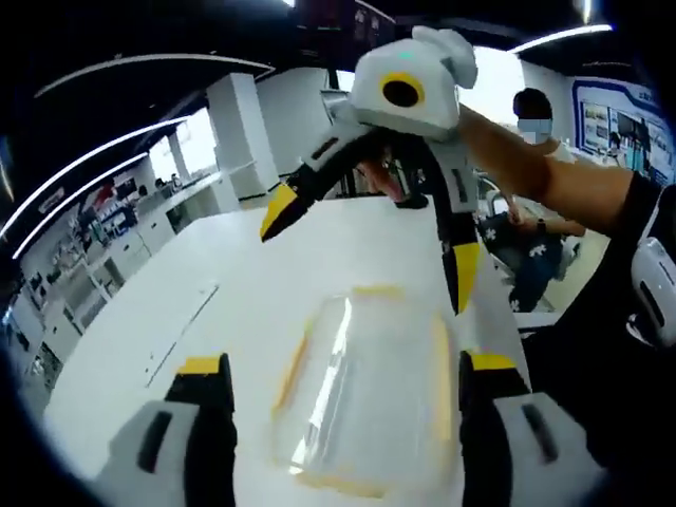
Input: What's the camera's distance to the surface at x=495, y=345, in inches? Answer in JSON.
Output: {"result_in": 8.8}
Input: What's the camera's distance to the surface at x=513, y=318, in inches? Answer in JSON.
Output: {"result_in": 9.7}
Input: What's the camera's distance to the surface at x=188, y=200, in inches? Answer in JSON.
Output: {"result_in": 101.1}
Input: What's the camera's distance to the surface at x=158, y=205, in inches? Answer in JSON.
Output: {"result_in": 105.6}
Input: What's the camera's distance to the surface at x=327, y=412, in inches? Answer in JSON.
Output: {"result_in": 8.1}
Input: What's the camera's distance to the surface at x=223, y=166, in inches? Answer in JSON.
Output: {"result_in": 149.5}
